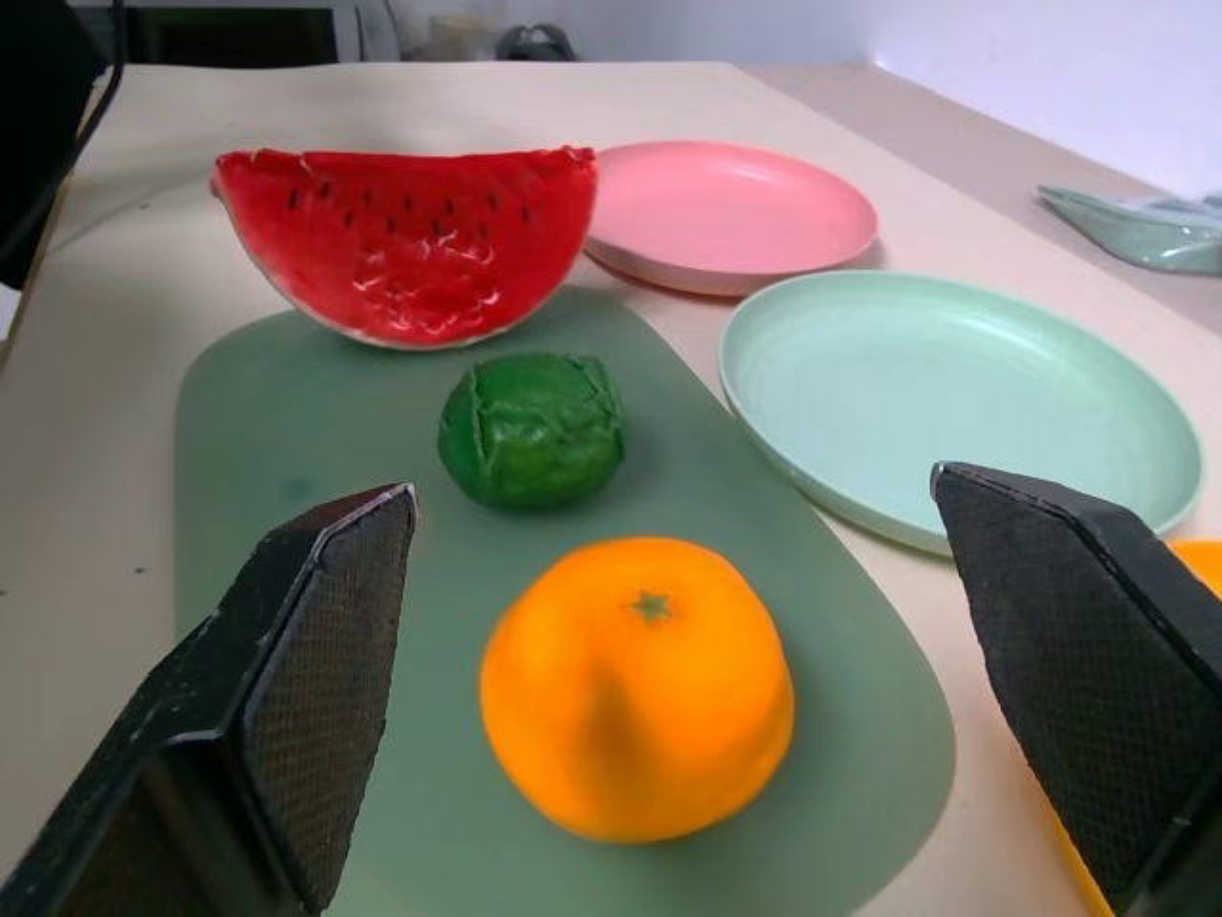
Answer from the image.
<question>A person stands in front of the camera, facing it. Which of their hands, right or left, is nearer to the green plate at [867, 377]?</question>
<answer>left</answer>
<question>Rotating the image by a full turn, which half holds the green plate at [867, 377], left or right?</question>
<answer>right</answer>
